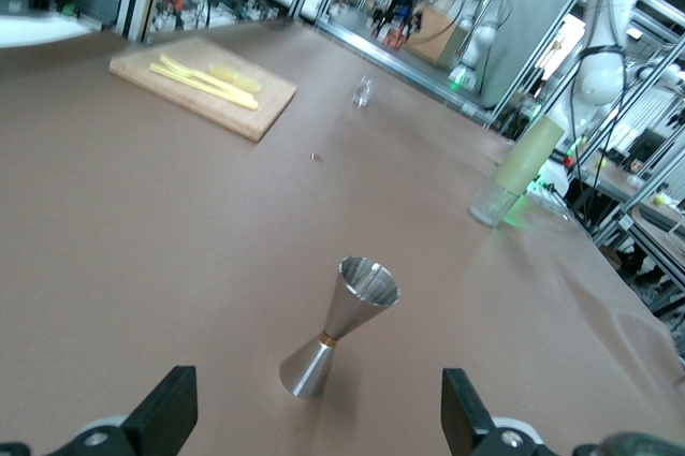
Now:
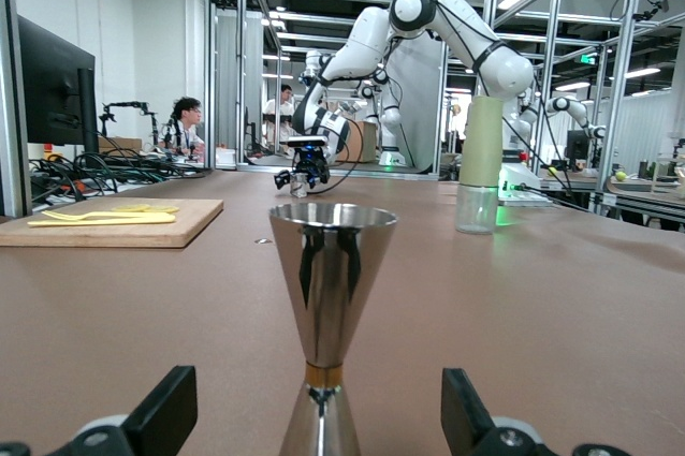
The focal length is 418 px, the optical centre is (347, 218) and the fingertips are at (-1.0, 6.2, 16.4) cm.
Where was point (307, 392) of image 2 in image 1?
[316, 343]
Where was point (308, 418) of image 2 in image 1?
[309, 356]
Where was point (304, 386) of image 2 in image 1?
[316, 339]
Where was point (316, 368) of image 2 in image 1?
[326, 335]
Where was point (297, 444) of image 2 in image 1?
[297, 364]
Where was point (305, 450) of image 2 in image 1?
[300, 368]
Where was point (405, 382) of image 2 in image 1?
[369, 337]
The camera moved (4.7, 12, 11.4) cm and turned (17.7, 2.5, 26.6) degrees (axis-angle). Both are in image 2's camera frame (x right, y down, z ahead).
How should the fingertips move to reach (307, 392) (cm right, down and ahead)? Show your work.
In image 1: (316, 343)
Lens distortion: small
With the camera's turn undone = (316, 343) rotated by (-17.7, -2.5, -26.6) degrees = (394, 504)
Parallax in y = 504 - 392 = 112 px
Pixels from centre = 504 - 218 = 286 px
Depth = (focal length × move down - pixels from centre × move ahead) / parallax = (418 × 12 - 286 × 11.4) / 112 = (5016 - 3260.4) / 112 = 1755.6 / 112 = 15.7 cm
Right of the camera = (x - centre x) × depth / focal length = (307 - 347) × 15.7 / 418 = -1.5 cm
Down from the camera = (y - centre y) × depth / focal length = (392 - 218) × 15.7 / 418 = 6.5 cm
From the fingertips = (right, down, depth) - fingertips = (-1.5, 6.5, 15.7) - (-1.0, 6.2, 16.4) = (-0.5, 0.3, -0.7) cm
Between the fingers? yes
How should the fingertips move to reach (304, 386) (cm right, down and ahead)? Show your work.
In image 1: (316, 339)
Lens distortion: small
With the camera's turn undone = (316, 339) rotated by (-17.7, -2.5, -26.6) degrees = (391, 499)
Parallax in y = 499 - 386 = 113 px
Pixels from centre = 499 - 218 = 281 px
Depth = (focal length × move down - pixels from centre × move ahead) / parallax = (418 × 12 - 281 × 11.4) / 113 = (5016 - 3203.4) / 113 = 1812.6 / 113 = 16.0 cm
Right of the camera = (x - centre x) × depth / focal length = (304 - 347) × 16.0 / 418 = -1.6 cm
Down from the camera = (y - centre y) × depth / focal length = (386 - 218) × 16.0 / 418 = 6.4 cm
From the fingertips = (right, down, depth) - fingertips = (-1.6, 6.4, 16.0) - (-1.0, 6.2, 16.4) = (-0.6, 0.2, -0.4) cm
Between the fingers? yes
